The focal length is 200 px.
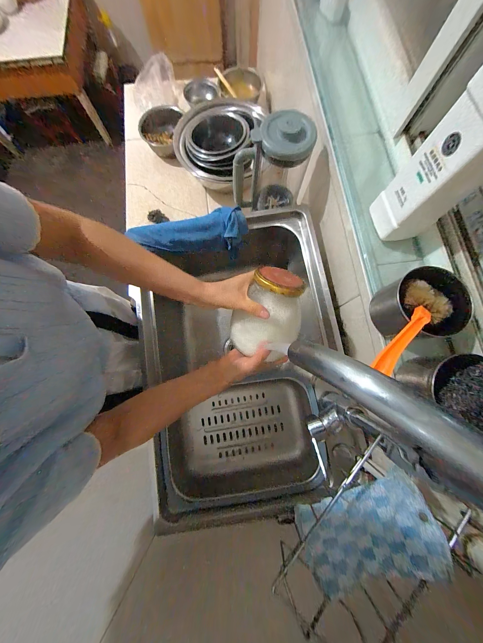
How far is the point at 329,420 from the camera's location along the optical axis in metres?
0.362

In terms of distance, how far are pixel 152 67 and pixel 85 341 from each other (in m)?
1.167

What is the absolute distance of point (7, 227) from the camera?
208 mm

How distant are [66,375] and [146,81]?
121.7 cm

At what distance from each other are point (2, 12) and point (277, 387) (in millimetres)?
2512

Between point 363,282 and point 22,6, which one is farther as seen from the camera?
point 22,6

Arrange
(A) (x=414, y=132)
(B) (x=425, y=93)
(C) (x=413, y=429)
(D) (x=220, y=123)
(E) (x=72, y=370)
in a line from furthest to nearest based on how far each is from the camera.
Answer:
(D) (x=220, y=123)
(A) (x=414, y=132)
(B) (x=425, y=93)
(E) (x=72, y=370)
(C) (x=413, y=429)

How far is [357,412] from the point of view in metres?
0.333

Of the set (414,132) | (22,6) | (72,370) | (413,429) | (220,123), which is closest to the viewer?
(413,429)

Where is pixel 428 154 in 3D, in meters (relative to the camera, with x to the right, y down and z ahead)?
(0.247, -0.222, 0.270)

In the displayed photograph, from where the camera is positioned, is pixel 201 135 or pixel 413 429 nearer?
pixel 413 429

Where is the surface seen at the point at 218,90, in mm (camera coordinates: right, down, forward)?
(-84, -866, 761)

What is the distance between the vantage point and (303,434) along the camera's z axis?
0.484m

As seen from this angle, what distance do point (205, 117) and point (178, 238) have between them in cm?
53.1

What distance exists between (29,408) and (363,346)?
528mm

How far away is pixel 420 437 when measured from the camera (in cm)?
10.1

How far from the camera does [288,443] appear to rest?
48.3 centimetres

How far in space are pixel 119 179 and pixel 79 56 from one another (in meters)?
0.636

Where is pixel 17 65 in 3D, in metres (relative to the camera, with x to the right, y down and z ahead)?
(-1.343, -1.533, 1.218)

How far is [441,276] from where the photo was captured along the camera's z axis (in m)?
0.287

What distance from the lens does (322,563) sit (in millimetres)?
208

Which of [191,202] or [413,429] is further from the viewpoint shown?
[191,202]

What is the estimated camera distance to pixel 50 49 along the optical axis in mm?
1184
